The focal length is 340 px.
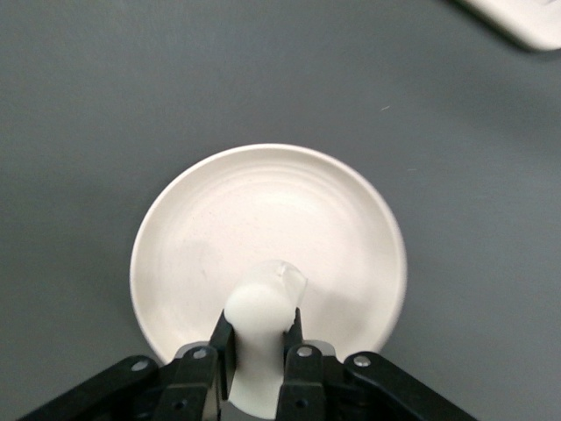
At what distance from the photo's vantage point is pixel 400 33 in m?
0.240

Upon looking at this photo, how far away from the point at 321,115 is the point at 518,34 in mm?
160

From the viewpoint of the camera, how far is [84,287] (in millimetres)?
258

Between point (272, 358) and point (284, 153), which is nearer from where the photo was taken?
point (272, 358)

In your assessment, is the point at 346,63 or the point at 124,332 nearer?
the point at 346,63

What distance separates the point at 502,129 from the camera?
25.8 cm

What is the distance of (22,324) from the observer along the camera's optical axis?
26.0cm

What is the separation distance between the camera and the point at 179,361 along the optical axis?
12.1 centimetres

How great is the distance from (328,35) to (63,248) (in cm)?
24.7

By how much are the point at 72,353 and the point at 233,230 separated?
0.538 ft

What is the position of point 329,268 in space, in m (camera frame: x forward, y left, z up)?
(0.260, -0.035, -0.042)

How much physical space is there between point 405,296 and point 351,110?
0.154 m

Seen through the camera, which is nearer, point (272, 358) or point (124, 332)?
point (272, 358)

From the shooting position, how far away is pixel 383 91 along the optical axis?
0.246 m

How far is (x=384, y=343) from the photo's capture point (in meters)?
0.274

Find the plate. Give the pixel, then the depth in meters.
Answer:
[272,210], 0.250 meters

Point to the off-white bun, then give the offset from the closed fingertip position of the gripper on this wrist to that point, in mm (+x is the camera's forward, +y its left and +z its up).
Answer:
(263, 303), offset (-27, -2, 26)

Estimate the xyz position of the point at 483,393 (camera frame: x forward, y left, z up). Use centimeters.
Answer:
(30.1, -17.9, -16.0)

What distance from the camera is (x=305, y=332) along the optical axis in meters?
0.264
